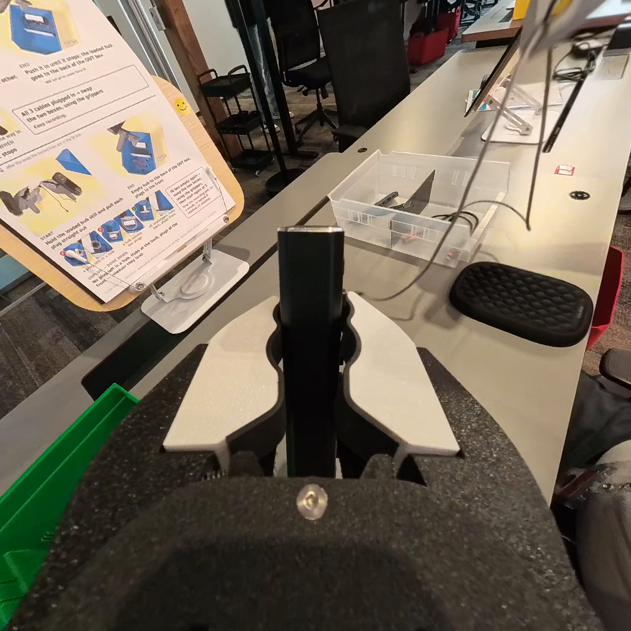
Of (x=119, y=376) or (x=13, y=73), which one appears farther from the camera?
(x=119, y=376)

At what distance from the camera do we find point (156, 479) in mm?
56

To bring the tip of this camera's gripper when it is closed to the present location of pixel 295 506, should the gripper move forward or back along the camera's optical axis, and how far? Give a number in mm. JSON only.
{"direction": "back", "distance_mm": 95}

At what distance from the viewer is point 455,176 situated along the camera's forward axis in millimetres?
566

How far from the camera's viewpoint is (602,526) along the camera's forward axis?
11.86 inches

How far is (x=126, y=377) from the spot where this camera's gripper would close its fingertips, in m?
0.508

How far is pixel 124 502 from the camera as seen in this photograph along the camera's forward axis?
0.052 meters

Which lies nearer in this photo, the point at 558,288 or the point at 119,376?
the point at 558,288

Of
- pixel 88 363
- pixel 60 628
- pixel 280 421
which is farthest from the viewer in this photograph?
pixel 88 363

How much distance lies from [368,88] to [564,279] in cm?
139.6

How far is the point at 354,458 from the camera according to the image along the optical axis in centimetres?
33.0

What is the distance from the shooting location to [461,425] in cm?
6.8

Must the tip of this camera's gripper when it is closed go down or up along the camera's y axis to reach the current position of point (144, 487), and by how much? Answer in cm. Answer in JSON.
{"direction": "down", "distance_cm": 4.4}

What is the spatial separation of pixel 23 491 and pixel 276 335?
42.8 cm

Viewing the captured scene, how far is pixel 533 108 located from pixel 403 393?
49.72 inches

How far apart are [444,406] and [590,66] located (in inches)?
63.44

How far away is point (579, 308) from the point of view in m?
0.387

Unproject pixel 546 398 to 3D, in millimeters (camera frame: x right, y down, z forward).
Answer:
(300, 108, 343)

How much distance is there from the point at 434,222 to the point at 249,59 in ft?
6.351

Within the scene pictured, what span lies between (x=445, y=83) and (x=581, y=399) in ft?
4.555

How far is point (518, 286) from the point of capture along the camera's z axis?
430 millimetres

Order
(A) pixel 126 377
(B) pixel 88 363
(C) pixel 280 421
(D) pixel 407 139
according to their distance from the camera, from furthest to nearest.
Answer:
(D) pixel 407 139 → (B) pixel 88 363 → (A) pixel 126 377 → (C) pixel 280 421

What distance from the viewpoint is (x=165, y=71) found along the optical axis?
141.72 inches

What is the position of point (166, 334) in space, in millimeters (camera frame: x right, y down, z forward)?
(-303, 39, 537)

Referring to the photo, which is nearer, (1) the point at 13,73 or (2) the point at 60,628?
(2) the point at 60,628

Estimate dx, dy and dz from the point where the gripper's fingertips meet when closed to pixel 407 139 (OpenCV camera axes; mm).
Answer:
(321, -605, 781)

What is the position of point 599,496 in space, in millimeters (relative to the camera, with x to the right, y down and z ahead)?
(339, 216, 316)
